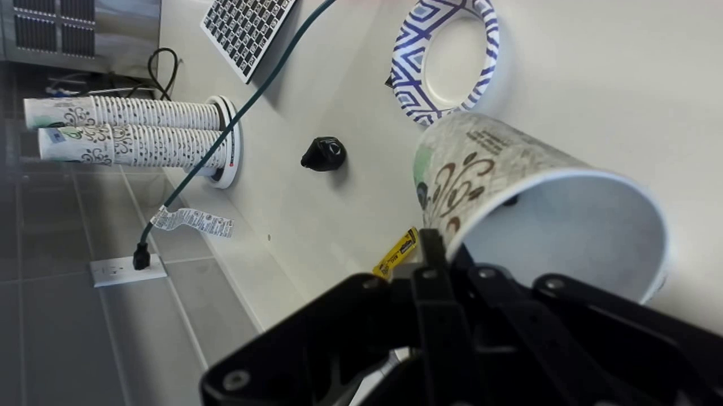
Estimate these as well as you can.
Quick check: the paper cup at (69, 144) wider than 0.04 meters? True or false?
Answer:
True.
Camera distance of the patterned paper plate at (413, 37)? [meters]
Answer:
0.524
